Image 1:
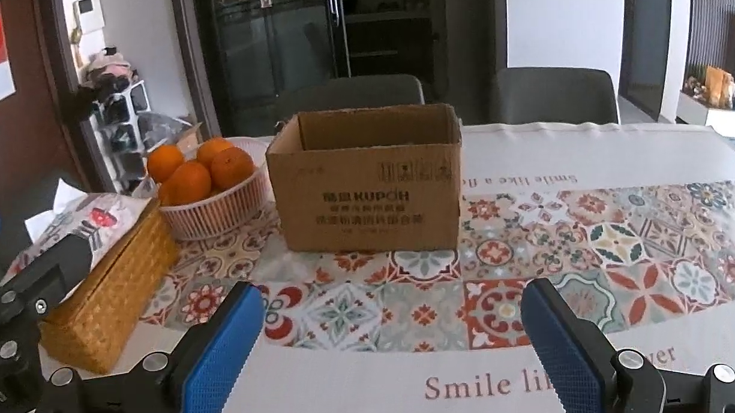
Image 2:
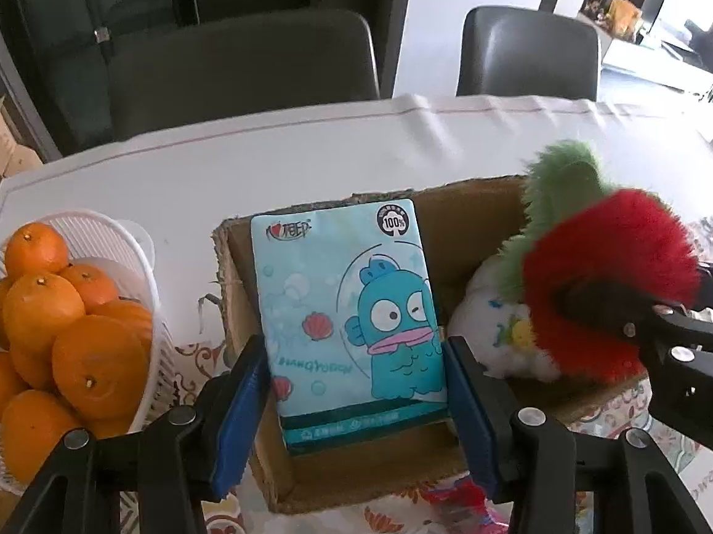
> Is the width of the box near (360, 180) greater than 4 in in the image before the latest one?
yes
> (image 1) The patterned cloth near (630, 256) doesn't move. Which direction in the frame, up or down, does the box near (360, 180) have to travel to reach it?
down
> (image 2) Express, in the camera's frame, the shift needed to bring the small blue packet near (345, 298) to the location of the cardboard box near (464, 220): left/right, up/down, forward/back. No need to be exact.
right: 3 in, up: 1 in, forward: 5 in
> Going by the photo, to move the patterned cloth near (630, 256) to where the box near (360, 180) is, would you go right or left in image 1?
left
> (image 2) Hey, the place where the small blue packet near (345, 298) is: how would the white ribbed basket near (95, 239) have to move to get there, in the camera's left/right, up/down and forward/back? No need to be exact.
right: 9 in, down: 1 in, back: 7 in
